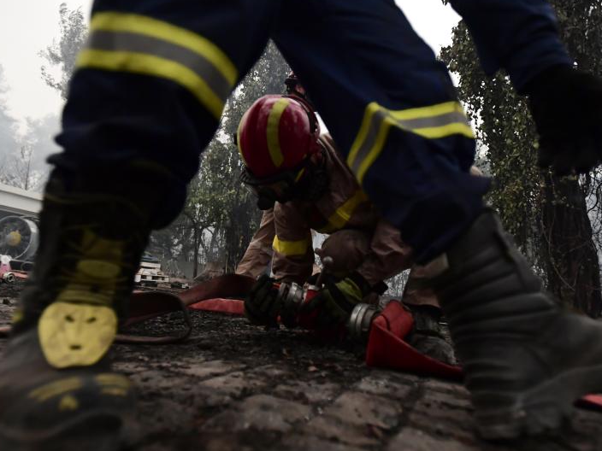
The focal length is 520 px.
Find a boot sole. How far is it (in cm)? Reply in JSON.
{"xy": [572, 388], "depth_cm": 64.0}
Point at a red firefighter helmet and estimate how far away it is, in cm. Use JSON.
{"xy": [277, 136], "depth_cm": 155.8}
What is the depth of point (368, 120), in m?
0.748
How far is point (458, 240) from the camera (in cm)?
68.3
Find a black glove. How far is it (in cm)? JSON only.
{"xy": [573, 120], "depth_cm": 78.1}
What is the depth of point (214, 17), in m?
0.603
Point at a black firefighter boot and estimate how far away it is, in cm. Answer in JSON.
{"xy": [71, 334], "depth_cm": 56.0}
